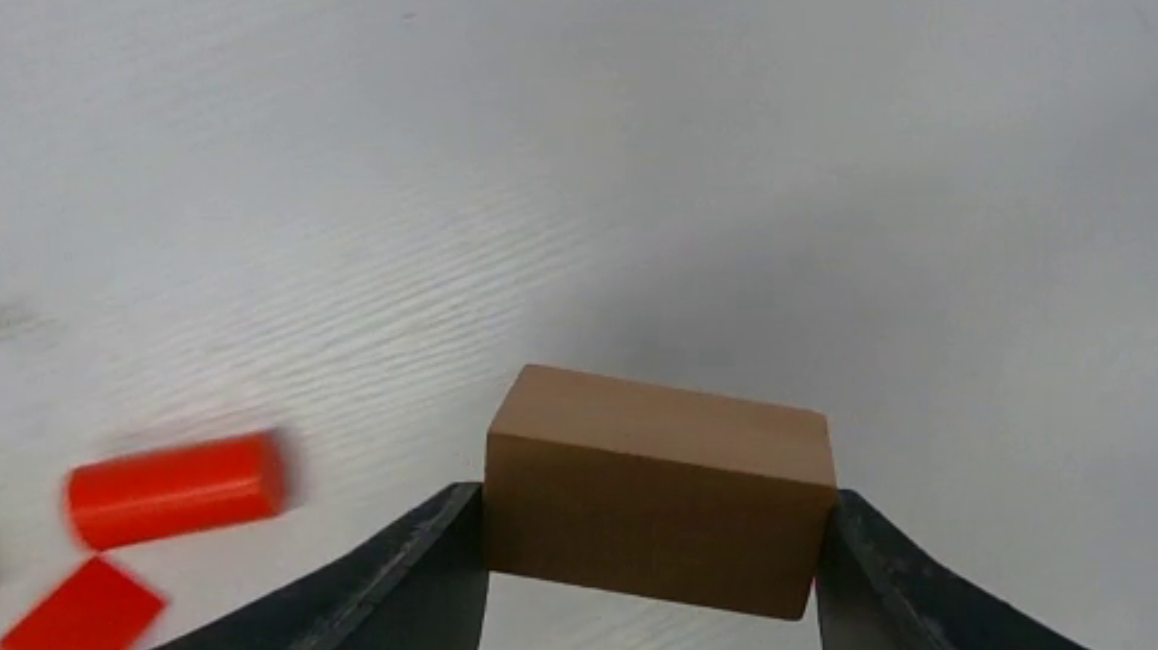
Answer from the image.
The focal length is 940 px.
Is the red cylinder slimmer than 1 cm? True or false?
False.
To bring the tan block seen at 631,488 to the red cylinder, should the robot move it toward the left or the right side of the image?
Left.
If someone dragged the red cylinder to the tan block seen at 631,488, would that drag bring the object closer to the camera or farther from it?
Closer.
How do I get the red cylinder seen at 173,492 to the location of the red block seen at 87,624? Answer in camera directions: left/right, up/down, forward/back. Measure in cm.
Left: 2.9 cm / down: 3.7 cm / forward: 0.8 cm.
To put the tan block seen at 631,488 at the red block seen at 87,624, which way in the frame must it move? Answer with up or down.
Down.
